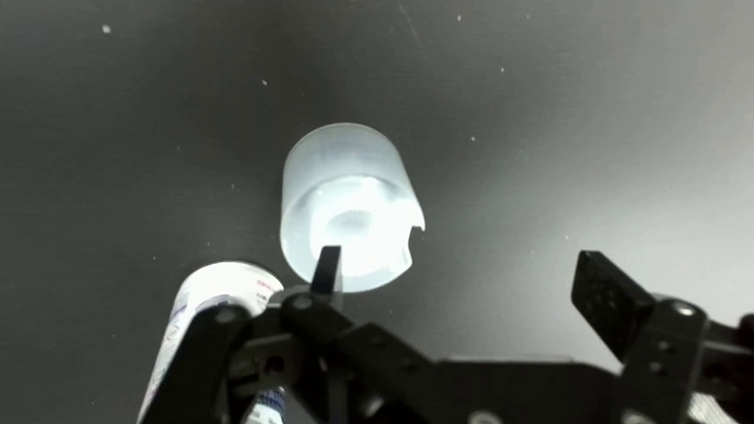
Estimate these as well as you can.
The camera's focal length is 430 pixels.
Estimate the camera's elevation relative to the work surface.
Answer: The lens's height over the work surface is 18.9 cm.
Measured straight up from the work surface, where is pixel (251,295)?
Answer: Pixel (251,295) is 2.4 cm above the work surface.
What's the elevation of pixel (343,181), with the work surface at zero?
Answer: Measured up from the work surface, pixel (343,181) is at 4.6 cm.
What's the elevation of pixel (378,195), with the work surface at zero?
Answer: Measured up from the work surface, pixel (378,195) is at 4.8 cm.
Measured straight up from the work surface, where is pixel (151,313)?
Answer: Pixel (151,313) is 0.0 cm above the work surface.
